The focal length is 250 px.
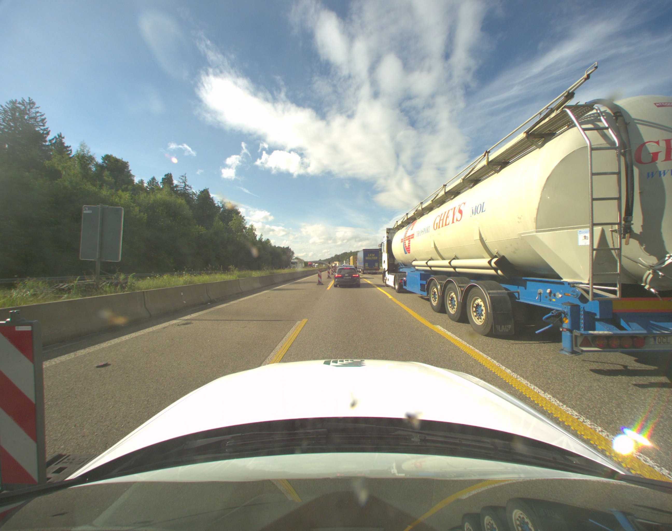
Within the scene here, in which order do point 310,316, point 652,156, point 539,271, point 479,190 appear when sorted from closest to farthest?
point 652,156
point 539,271
point 479,190
point 310,316

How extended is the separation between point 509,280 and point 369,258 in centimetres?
3404

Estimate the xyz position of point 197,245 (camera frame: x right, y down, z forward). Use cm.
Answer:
(-2941, -374, 5165)

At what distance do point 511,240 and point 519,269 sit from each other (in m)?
1.00

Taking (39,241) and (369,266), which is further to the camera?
(369,266)

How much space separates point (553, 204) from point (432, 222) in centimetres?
452

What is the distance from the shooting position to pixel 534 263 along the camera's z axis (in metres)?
4.38

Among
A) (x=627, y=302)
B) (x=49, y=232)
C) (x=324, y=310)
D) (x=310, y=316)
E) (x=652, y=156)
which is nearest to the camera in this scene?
(x=652, y=156)

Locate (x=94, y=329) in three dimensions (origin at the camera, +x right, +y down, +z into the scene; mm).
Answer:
(-5896, 1539, 6018)

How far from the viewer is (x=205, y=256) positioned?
168 ft

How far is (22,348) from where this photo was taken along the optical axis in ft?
15.3

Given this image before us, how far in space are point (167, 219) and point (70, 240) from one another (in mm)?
13564

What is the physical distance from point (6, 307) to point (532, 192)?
9495 millimetres

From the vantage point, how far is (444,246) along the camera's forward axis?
726 centimetres

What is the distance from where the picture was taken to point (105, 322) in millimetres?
6345

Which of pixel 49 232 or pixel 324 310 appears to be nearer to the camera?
pixel 324 310

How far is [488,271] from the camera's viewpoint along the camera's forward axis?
536 centimetres

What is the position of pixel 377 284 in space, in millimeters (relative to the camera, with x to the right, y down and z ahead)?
(2813, 1565, 19314)

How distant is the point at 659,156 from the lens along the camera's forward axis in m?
2.83

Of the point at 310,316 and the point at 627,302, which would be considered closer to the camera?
the point at 627,302

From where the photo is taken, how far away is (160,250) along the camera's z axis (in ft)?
131

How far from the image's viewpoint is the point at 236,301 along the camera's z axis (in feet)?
36.5

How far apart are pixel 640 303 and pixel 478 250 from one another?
2.68m
